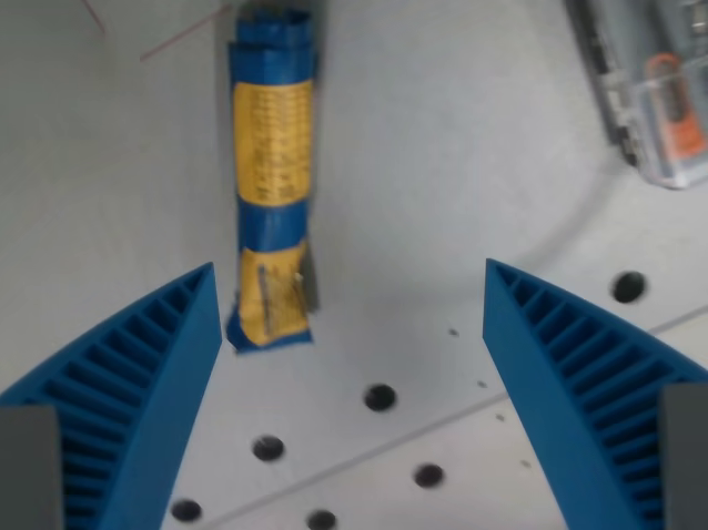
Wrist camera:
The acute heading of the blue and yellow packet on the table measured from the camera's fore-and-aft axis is 6 deg.
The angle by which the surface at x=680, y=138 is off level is 4 deg.
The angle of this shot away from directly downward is 25 deg.
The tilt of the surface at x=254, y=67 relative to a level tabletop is 35 deg.
